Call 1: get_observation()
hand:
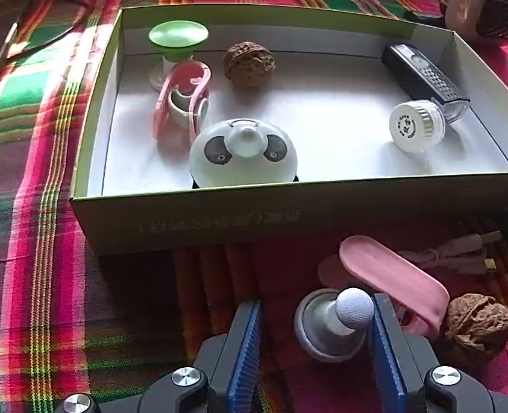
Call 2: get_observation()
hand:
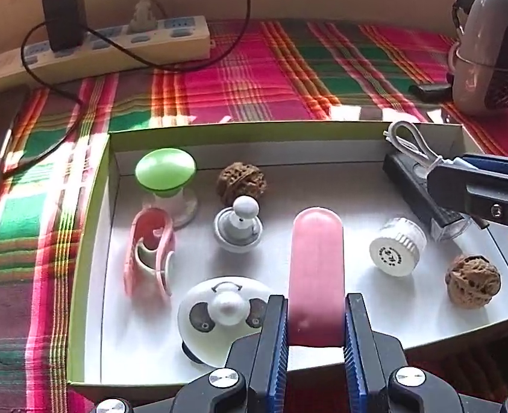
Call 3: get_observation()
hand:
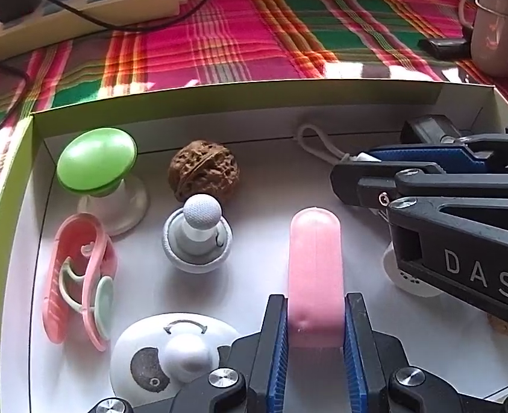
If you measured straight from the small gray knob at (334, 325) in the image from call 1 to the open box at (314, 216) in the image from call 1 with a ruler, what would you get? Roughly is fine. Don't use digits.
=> five centimetres
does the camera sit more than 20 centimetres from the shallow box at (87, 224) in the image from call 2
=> no
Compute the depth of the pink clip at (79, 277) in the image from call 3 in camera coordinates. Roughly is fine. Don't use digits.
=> twelve centimetres
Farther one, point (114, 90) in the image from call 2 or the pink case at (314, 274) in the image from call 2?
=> point (114, 90) in the image from call 2
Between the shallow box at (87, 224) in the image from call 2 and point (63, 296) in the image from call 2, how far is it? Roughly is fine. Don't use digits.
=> five centimetres
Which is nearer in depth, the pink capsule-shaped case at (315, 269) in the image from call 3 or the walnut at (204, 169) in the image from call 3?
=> the pink capsule-shaped case
